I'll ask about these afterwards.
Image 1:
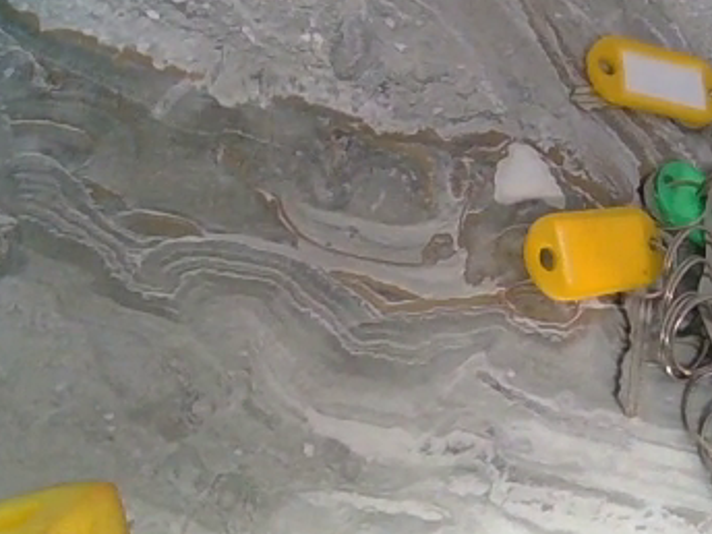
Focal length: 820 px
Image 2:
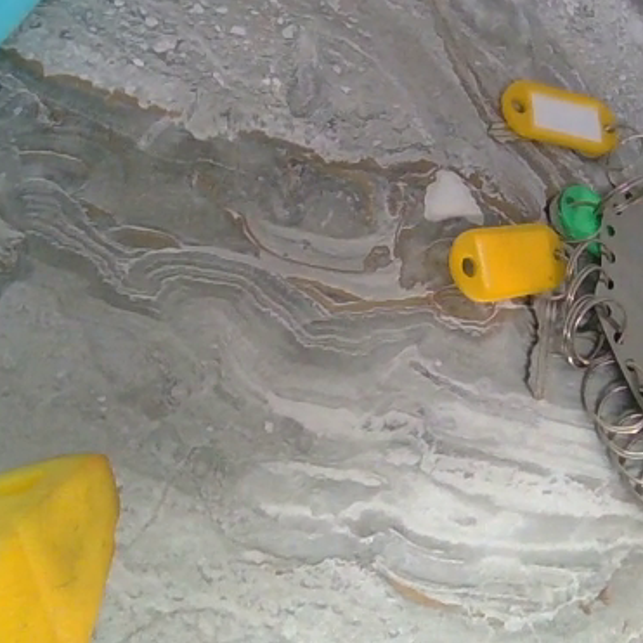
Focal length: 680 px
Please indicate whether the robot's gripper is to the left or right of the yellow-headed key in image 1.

left

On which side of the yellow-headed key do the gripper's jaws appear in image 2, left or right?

left

